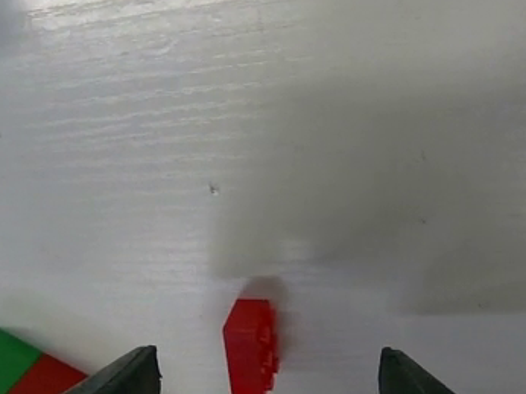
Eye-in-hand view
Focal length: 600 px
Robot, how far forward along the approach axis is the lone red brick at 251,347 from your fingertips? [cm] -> 0.8
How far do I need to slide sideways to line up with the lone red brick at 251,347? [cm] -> left by 0.4
